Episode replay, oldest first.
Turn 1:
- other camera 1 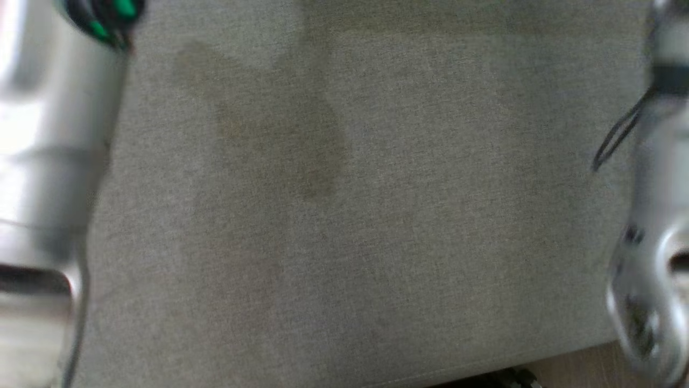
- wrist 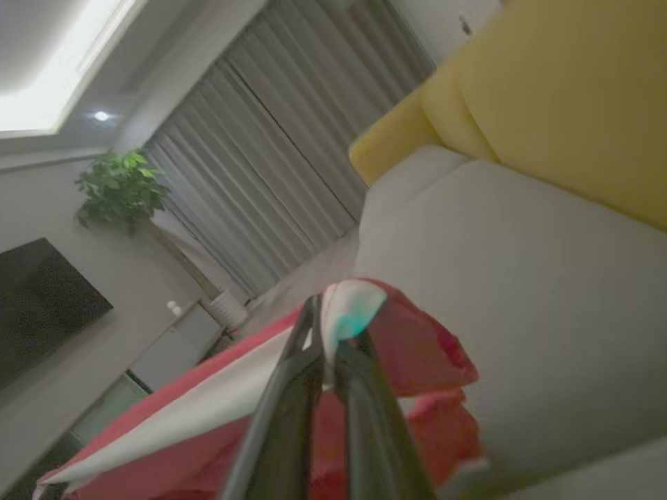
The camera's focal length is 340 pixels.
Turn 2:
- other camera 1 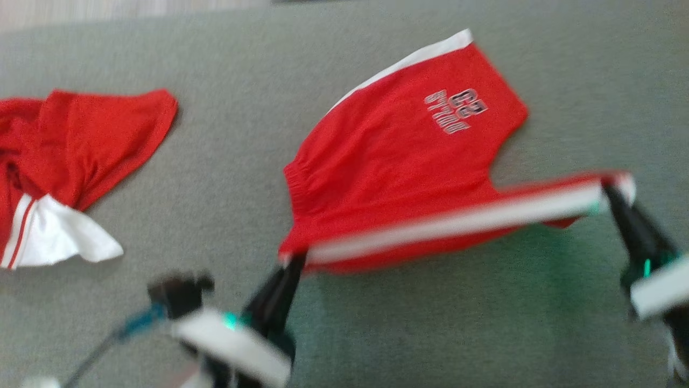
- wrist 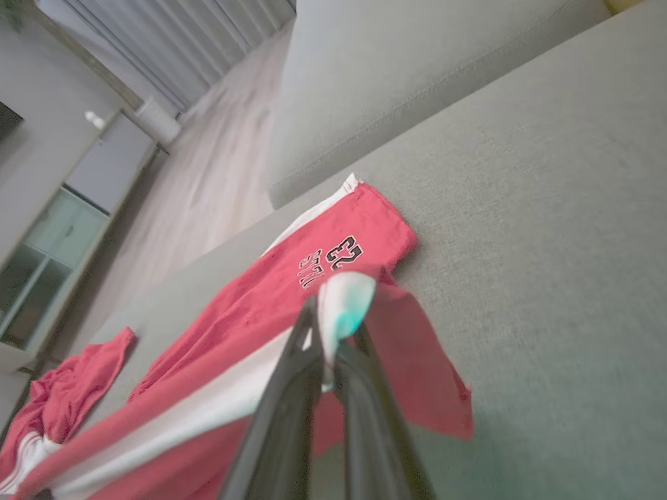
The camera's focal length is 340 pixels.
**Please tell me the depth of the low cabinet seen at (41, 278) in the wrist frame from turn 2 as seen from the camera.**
1.93 metres

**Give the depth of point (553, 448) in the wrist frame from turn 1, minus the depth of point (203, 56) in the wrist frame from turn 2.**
-3.15 metres

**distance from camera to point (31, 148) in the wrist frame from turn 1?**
2.85 metres

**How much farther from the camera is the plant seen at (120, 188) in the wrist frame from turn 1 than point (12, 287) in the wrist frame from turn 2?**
1.18 metres

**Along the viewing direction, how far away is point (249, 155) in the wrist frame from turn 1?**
3.61 metres

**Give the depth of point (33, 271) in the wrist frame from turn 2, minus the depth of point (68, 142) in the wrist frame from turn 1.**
-1.31 metres

